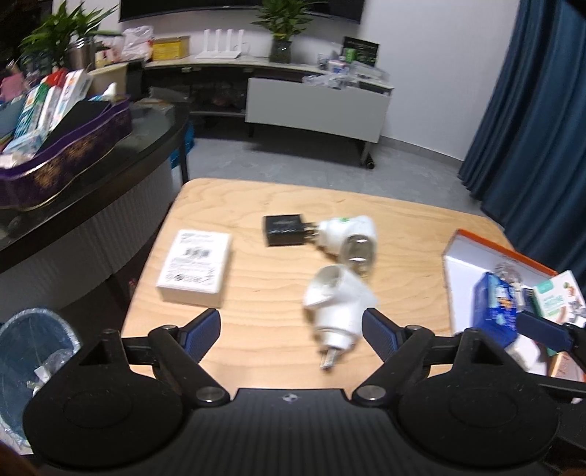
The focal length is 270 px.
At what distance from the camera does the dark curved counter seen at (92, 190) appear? 25.5 centimeters.
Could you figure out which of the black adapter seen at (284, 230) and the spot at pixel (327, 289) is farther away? The black adapter seen at (284, 230).
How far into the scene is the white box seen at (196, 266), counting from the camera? 24.6 centimeters.
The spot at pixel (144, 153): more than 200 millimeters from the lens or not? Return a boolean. True
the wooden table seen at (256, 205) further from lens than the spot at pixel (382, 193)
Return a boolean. False
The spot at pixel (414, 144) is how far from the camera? 158.7 centimeters.
